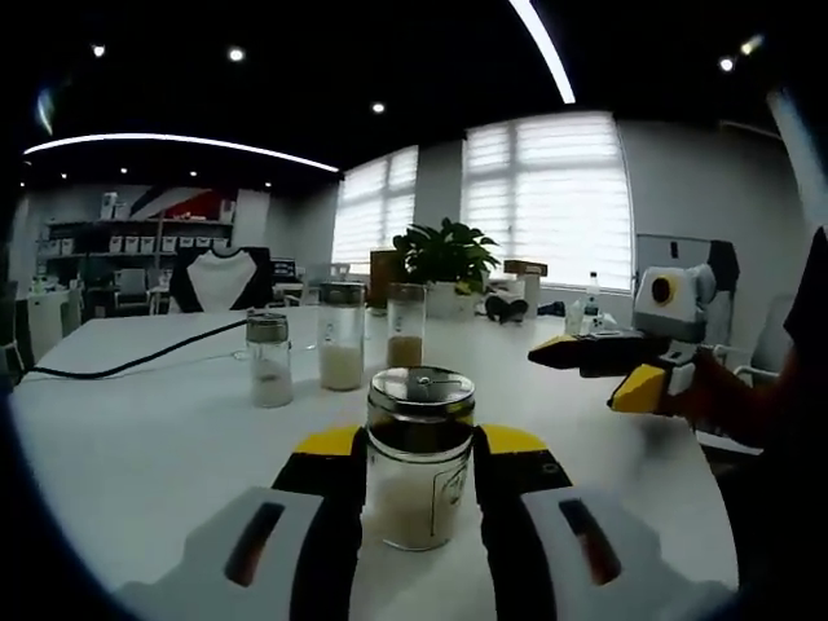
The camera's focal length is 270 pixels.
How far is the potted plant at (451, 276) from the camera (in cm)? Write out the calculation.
Actual span: about 33.0 cm
Opposite edges: (441, 227), (459, 313)
Span in pixels = sqrt((459 - 441)^2 + (313 - 227)^2) = 88 px
Depth = focal length * actual span / span in pixels = 270 * 33.0 / 88 = 101.2 cm
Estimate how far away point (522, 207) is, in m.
2.320
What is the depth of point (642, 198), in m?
1.579
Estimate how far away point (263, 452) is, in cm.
15.8
